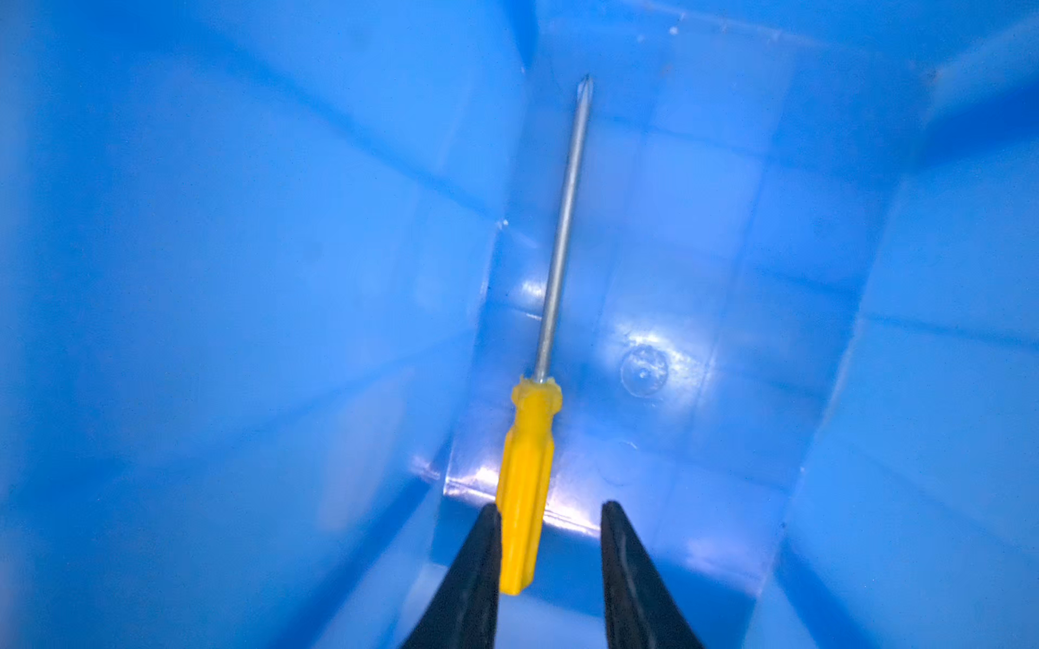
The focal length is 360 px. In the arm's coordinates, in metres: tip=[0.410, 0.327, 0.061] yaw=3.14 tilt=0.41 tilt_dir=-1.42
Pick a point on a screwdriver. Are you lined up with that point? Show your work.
Screwdriver: at (527, 482)
Where the gripper would land: (532, 469)
Gap right in the picture ≈ -0.002 m
Gap up in the picture ≈ -0.004 m
Picture right, in the arm's axes = (cos(yaw), sin(yaw)) = (cos(3.14), sin(3.14)) = (-1.000, 0.002)
Picture up, in the arm's axes = (-sin(yaw), cos(yaw)) = (-0.002, -1.000)
Move = gap right · picture right + gap up · picture up = -0.002 · (-1.000, 0.002) + (-0.004) · (-0.002, -1.000) = (0.002, 0.004) m
New position = tip + move = (0.410, 0.327) + (0.002, 0.004) = (0.412, 0.331) m
Distance to move = √(0.002² + 0.004²) = 0.004 m
Lined up (within 0.02 m)? 0.004 < 0.02, so yes
